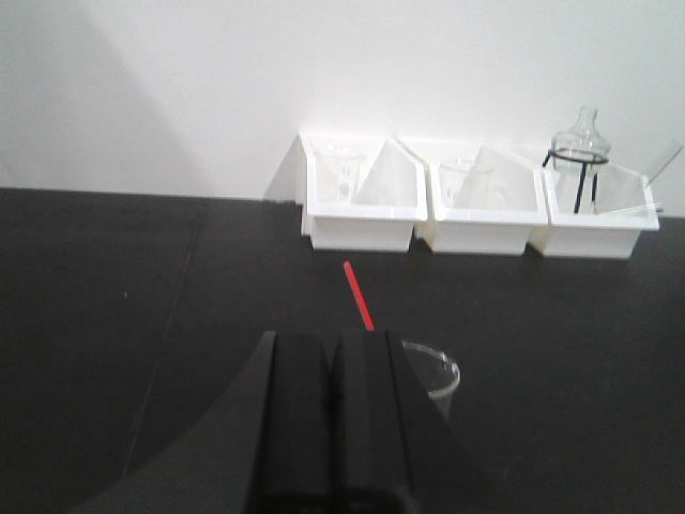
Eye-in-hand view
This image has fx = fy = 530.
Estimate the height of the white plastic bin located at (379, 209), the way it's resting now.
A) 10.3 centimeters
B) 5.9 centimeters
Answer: A
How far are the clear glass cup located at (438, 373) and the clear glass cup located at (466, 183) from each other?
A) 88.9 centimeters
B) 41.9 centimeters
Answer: B
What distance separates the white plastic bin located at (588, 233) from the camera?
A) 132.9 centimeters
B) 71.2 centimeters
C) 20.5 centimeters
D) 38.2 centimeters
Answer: B
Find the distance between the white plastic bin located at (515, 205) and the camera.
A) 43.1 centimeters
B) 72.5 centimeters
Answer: B
